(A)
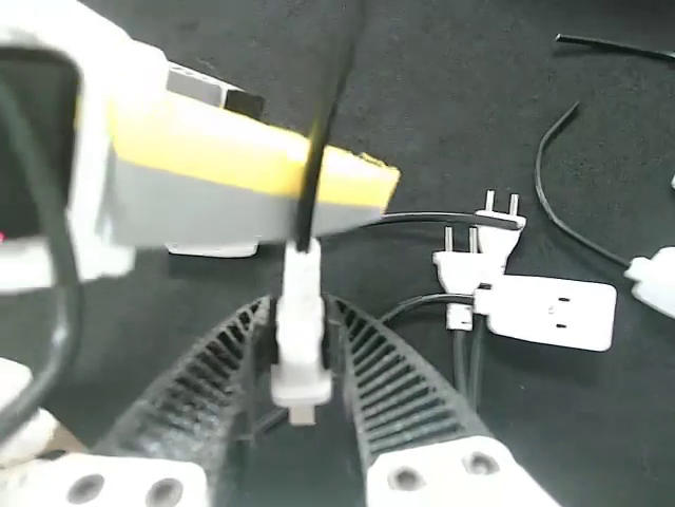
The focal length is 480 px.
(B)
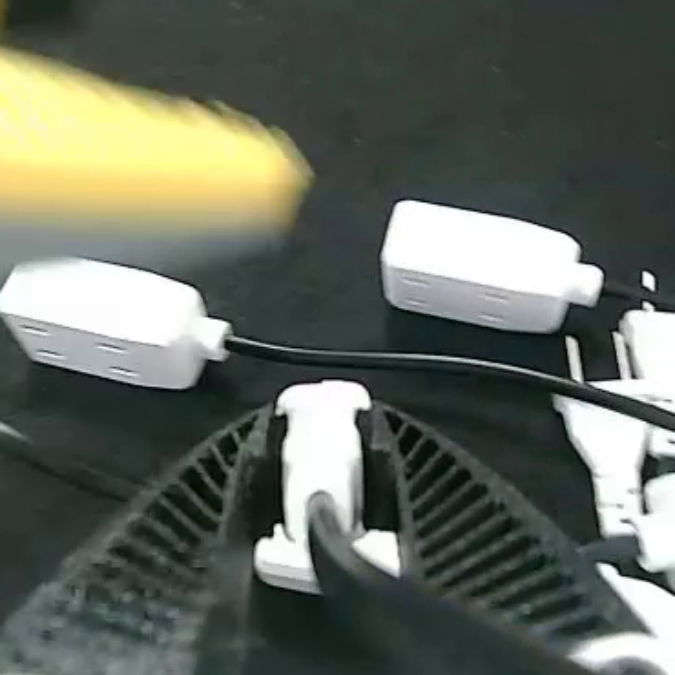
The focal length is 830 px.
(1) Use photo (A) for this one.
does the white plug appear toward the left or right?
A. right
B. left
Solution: A
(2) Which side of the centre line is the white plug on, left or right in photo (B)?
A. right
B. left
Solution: A
